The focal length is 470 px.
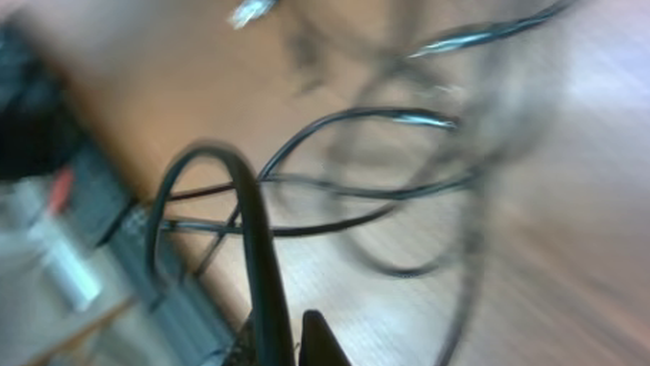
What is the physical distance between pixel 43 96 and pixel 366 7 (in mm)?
273

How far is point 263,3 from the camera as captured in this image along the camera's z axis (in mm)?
311

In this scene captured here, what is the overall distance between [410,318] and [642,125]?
0.160m

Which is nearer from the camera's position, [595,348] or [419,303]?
[595,348]

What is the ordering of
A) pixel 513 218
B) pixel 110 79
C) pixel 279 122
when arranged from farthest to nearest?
pixel 110 79 → pixel 279 122 → pixel 513 218

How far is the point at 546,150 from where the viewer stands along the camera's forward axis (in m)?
0.247

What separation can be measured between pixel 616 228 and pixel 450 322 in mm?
101

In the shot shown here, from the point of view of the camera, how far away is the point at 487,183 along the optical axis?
0.856 feet

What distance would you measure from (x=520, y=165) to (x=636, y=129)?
5.4cm

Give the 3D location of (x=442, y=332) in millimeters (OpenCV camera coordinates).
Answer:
(68, 88, 281)

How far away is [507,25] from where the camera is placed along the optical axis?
0.247 metres

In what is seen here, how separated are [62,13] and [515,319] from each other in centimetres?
44.1

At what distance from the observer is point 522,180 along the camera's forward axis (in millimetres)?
253

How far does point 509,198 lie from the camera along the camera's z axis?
0.257 metres

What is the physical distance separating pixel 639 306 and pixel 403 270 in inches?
4.62

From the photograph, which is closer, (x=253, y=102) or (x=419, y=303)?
(x=419, y=303)

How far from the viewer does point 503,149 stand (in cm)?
25.6

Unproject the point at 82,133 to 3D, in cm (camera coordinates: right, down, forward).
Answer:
(-20.4, -4.1, 37.5)

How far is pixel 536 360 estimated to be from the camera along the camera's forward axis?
0.260 m

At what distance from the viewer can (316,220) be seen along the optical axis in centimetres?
31.0

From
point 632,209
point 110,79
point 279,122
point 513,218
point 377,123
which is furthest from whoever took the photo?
point 110,79

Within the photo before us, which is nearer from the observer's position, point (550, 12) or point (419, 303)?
point (550, 12)

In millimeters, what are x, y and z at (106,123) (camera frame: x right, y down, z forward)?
(-191, -52, 392)
